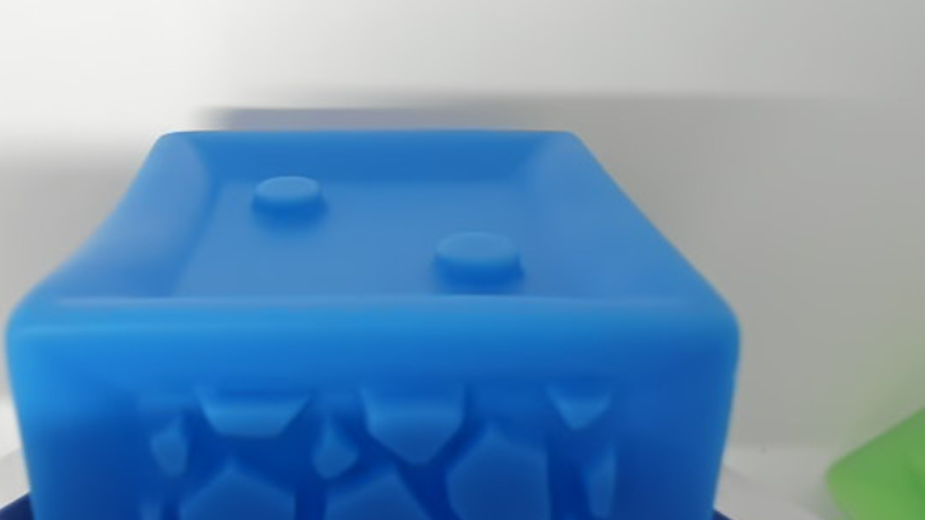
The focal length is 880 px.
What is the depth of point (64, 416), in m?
0.069
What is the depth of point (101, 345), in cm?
6.7
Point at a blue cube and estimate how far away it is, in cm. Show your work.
Pixel: (414, 356)
Edge pixels: (9, 356), (735, 356)
Apparent size = 735 − 9 = 726 px
Actual size ≈ 5.6 cm
Depth = focal length × actual size ÷ apparent size = 880 × 5.6 ÷ 726 = 6.8 cm
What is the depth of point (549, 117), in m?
0.120
